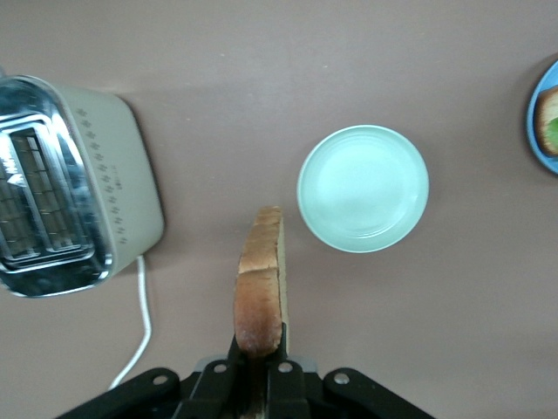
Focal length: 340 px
Operator: Hey, how wide's the round matte blue plate located at column 363, row 179?
Robot: My estimate is 20.3 cm.
Operator: I want to know how far the round matte blue plate located at column 363, row 179 is from the camera.
Robot: Around 53.6 cm.
